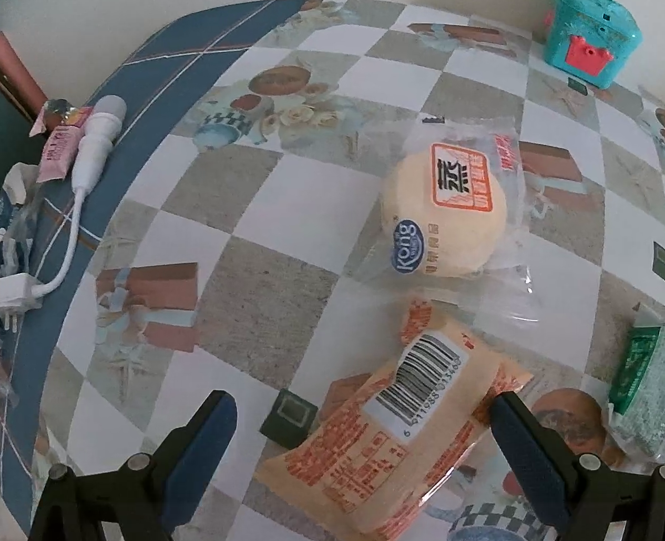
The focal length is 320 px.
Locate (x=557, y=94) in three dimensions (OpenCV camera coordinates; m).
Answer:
(0.177, -0.151, 0.188)

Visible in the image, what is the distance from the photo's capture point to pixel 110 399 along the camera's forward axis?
15.1cm

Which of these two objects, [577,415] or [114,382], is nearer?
[577,415]

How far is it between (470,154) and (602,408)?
141mm

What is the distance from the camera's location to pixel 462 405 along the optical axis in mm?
99

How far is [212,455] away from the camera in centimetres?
8.2

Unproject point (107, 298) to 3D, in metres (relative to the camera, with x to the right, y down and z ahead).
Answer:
(-0.151, 0.014, 0.177)

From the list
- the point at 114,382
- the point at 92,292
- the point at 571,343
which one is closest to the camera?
the point at 571,343

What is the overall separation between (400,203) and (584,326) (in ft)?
0.374

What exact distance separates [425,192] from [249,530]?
0.565 feet

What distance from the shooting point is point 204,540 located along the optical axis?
0.375 feet

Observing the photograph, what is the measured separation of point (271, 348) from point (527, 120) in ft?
0.722

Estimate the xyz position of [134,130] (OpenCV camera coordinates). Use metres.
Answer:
(-0.188, -0.136, 0.243)

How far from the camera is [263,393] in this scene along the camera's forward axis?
140 millimetres

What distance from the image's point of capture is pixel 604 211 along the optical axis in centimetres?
14.6

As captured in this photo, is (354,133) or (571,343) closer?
(571,343)

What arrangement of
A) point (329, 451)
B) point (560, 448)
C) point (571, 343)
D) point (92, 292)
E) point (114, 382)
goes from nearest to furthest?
point (560, 448), point (329, 451), point (571, 343), point (114, 382), point (92, 292)

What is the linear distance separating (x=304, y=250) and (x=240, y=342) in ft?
0.183

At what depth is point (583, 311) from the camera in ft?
0.422

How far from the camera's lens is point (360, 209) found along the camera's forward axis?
168mm

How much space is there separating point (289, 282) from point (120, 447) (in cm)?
14.3

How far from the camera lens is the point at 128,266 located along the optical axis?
0.599ft
